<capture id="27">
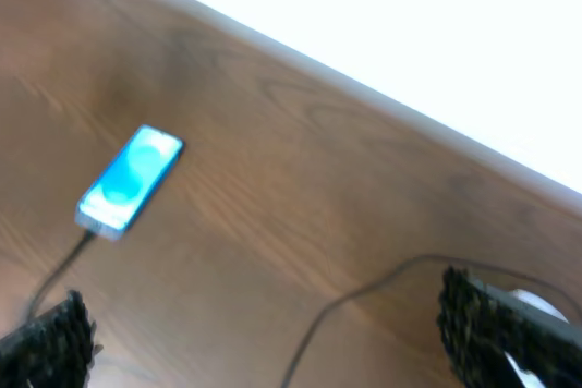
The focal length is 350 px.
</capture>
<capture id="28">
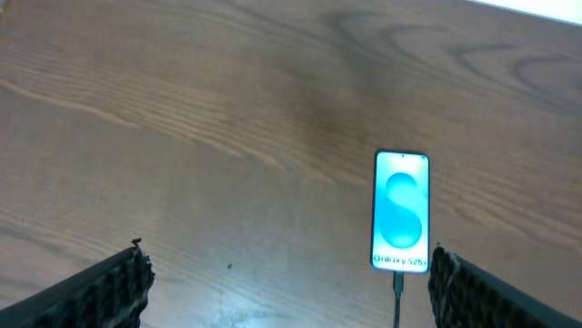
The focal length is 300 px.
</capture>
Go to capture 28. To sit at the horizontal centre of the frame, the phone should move left.
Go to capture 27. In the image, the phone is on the left.
